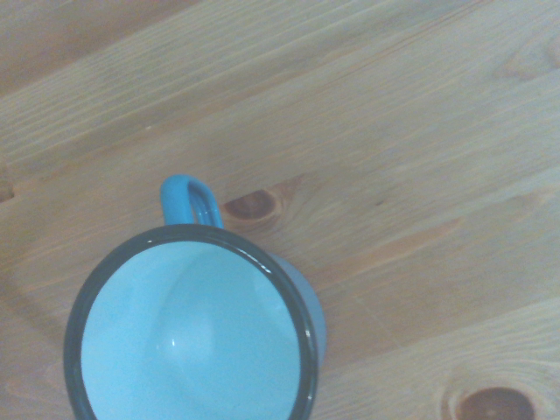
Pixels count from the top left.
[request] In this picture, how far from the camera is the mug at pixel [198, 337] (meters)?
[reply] The estimated depth of the mug at pixel [198, 337] from the camera is 0.251m.
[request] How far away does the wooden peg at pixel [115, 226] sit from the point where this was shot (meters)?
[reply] I can't see the wooden peg here.
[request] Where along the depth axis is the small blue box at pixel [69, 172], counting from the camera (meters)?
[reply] There isn't a small blue box in this view.
